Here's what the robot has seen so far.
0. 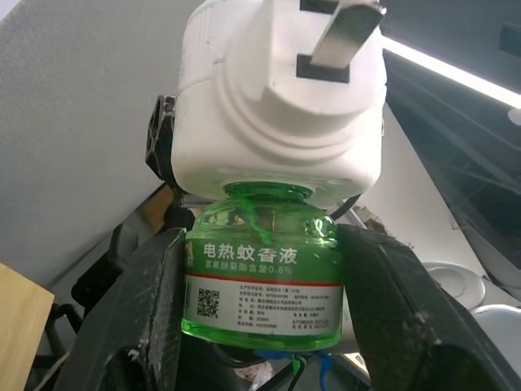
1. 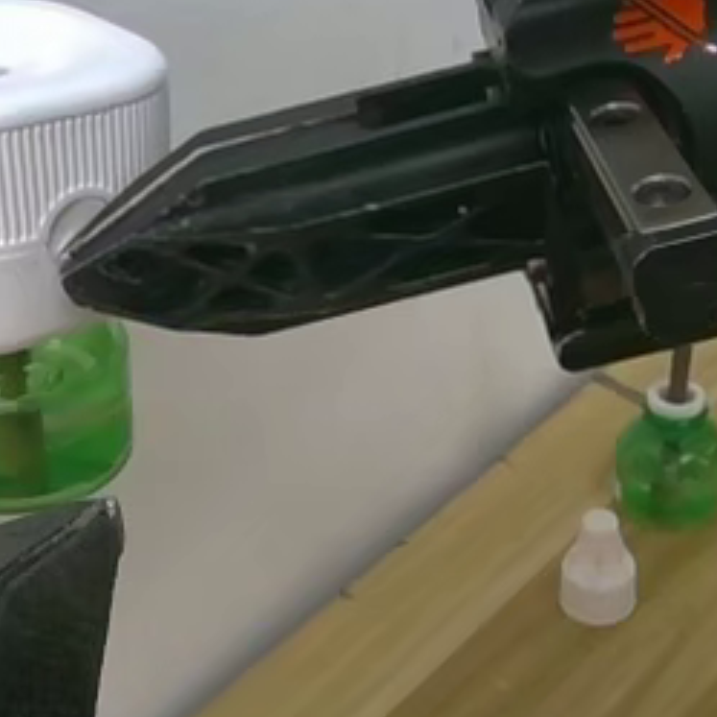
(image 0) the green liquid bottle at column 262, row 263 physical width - 4 cm.
